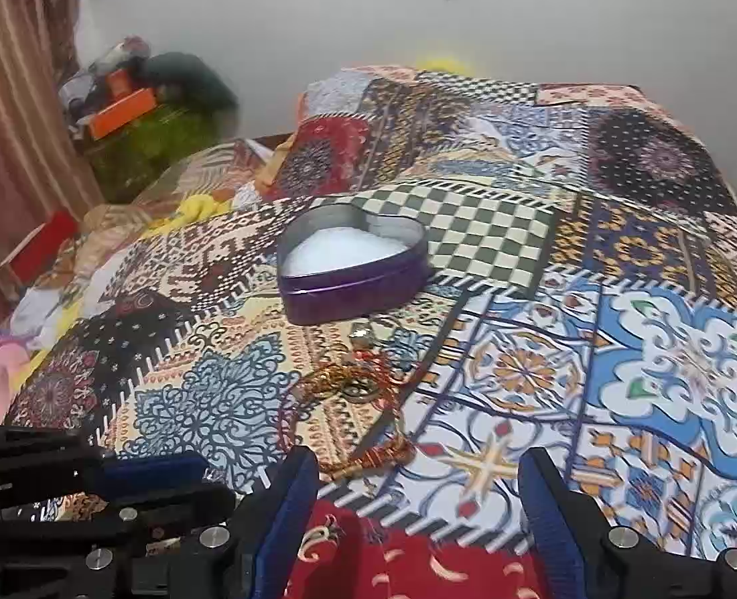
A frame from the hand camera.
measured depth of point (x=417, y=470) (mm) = 155
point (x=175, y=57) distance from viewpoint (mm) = 1381
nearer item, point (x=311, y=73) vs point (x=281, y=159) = point (x=281, y=159)
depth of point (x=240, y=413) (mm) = 198
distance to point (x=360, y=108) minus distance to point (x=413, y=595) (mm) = 563
